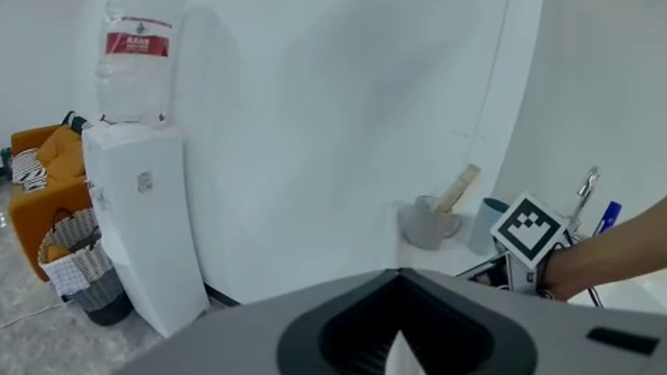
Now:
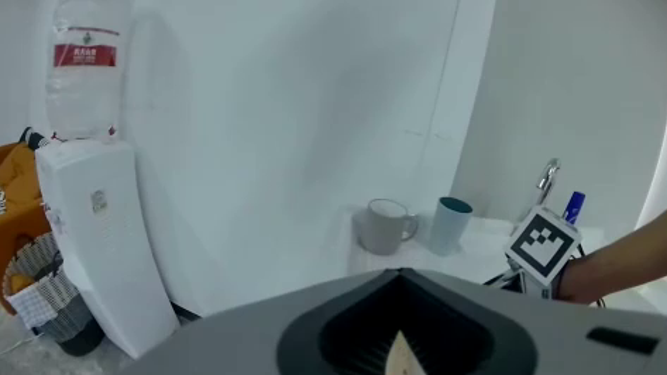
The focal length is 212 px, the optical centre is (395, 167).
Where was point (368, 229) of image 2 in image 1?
[413, 224]
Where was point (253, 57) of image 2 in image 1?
[306, 55]
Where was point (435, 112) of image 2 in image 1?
[481, 114]
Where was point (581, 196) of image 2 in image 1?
[618, 206]
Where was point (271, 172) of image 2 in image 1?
[320, 166]
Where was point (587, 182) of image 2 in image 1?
[627, 192]
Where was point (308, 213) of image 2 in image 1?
[353, 206]
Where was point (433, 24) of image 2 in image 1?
[482, 28]
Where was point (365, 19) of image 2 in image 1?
[416, 22]
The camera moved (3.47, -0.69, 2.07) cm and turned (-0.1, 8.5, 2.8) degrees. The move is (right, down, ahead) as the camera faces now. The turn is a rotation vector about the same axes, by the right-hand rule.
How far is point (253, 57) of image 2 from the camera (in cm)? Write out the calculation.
In image 1: (306, 55)
Lens distortion: too large to triangulate
Depth by eye ≈ 42.9 cm
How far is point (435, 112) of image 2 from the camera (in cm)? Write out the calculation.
In image 1: (481, 114)
Lens distortion: small
Corrected for the turn = (481, 114) rotated by (0.1, -8.5, -2.8) degrees = (444, 113)
Parallax in x = 444 − 435 = 9 px, too small to triangulate
Depth by eye ≈ 48.9 cm
